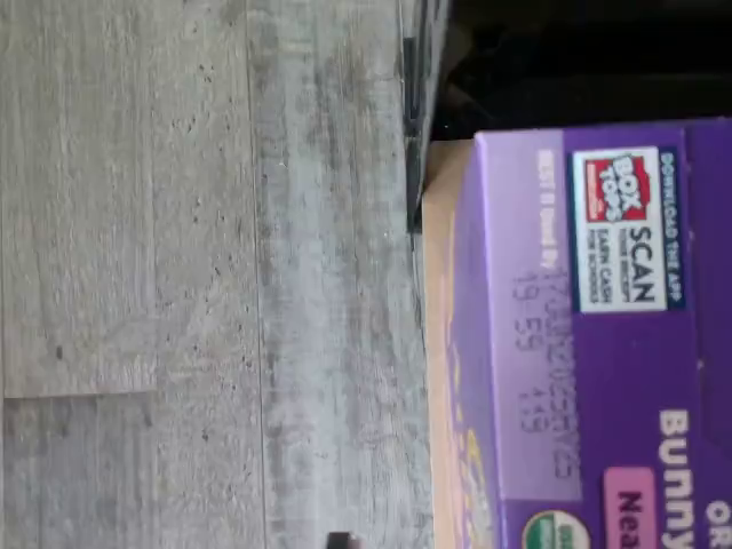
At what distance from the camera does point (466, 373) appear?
14.4 cm

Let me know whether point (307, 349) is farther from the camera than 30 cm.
yes

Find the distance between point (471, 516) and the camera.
15.1 cm

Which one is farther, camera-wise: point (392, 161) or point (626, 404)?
point (392, 161)

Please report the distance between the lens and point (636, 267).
10.4 cm

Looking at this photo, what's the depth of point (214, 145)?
38.7 cm

